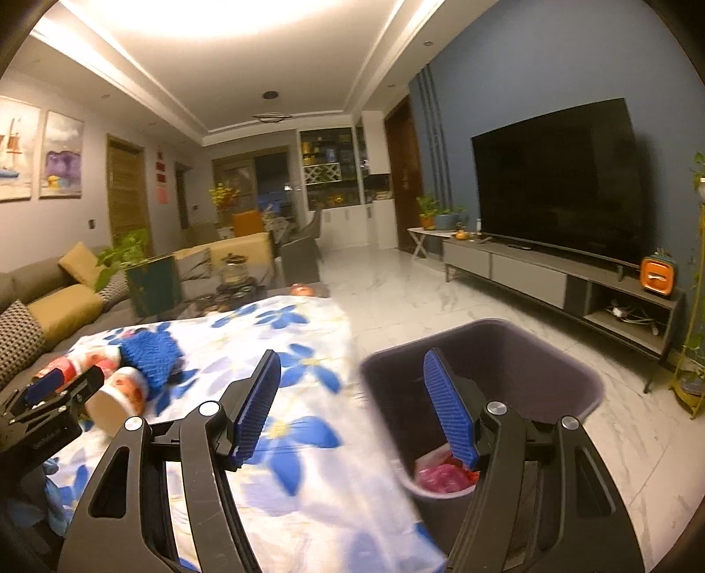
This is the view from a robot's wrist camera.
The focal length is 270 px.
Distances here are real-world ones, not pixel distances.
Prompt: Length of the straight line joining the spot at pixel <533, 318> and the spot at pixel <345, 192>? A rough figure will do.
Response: 4.2 meters

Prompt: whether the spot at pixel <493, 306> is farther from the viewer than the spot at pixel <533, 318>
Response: yes

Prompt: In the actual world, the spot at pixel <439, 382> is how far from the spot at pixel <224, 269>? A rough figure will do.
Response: 1.1 meters

